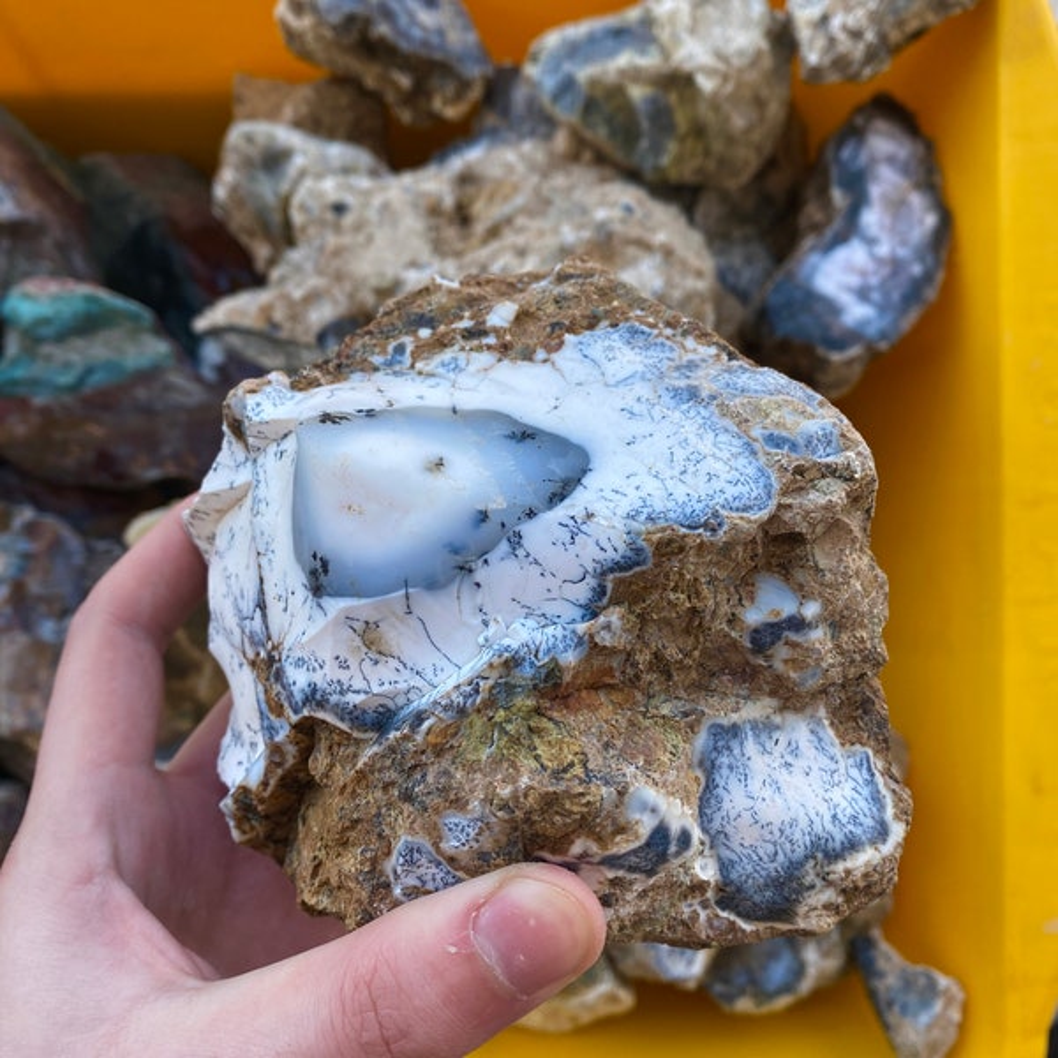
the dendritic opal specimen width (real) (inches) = 4.3
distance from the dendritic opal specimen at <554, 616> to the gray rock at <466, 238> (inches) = 6.0
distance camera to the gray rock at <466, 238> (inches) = 13.4
